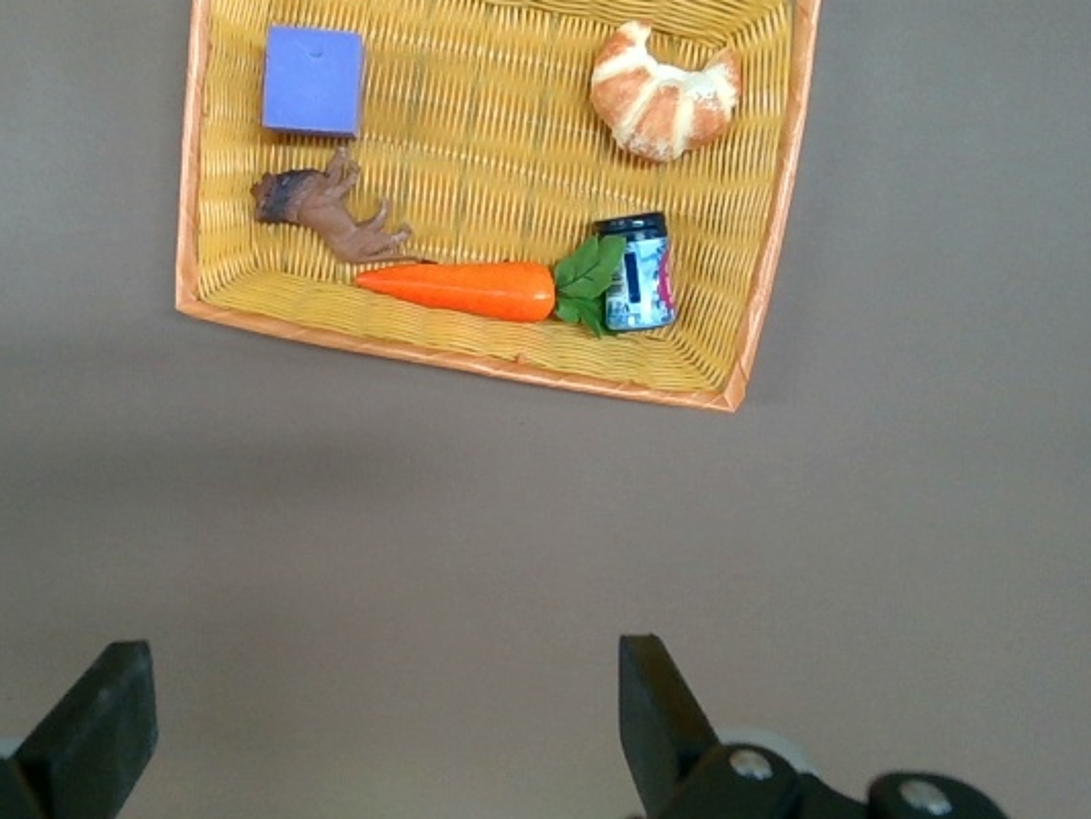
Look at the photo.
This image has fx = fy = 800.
I need the width of the cube @ 316,66. (in centimeters)
Answer: 6.1 centimeters.
Distance, the cube @ 316,66 to the yellow wicker tray @ 484,9 in centimeters?
Answer: 13.3 centimeters.
